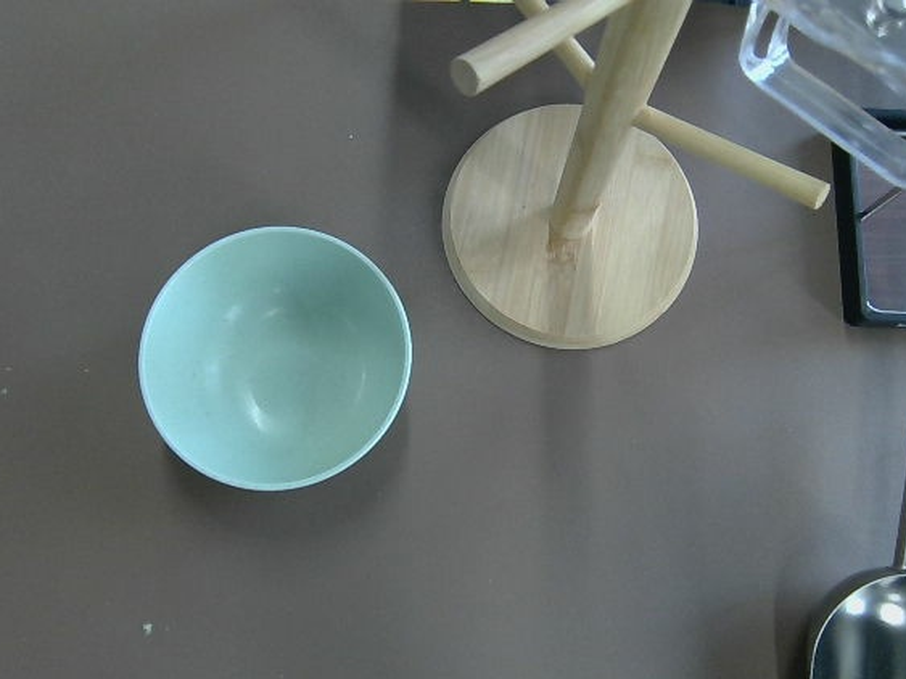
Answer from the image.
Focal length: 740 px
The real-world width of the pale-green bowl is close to 13.4 cm.
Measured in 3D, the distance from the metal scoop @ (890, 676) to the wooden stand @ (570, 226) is 28.7 cm.
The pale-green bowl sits 41.6 cm from the camera.
